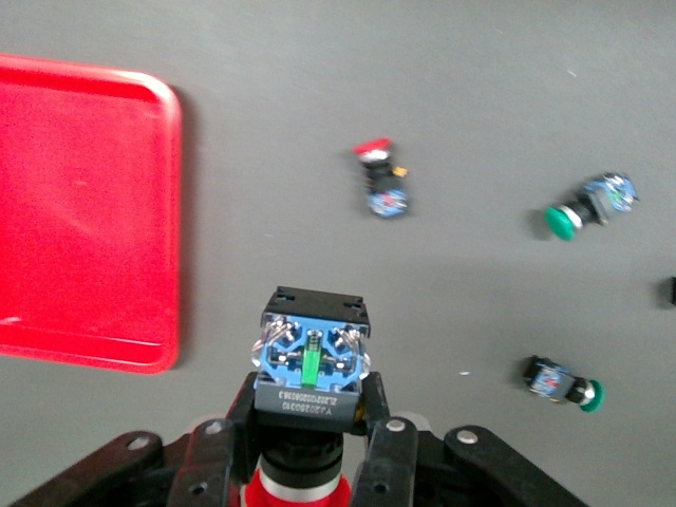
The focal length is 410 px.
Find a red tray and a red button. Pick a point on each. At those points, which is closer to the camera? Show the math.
Red tray: at (85, 202), depth ~ 45.4 cm
Red button: at (313, 360), depth ~ 13.1 cm
Compare the depths: 13.1 < 45.4
Closer: red button
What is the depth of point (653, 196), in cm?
41.8
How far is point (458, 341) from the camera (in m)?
0.472
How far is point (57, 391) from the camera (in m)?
0.523
